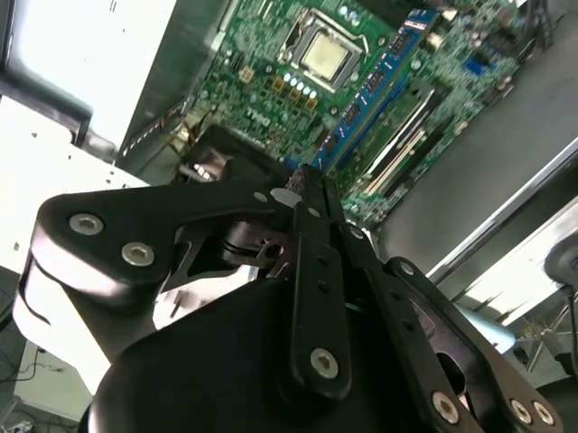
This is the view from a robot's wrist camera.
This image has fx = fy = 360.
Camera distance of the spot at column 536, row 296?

481mm

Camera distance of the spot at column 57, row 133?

222mm

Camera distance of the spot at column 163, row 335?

65mm

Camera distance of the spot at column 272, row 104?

356mm

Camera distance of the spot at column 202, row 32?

284mm

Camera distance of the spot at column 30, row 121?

218mm

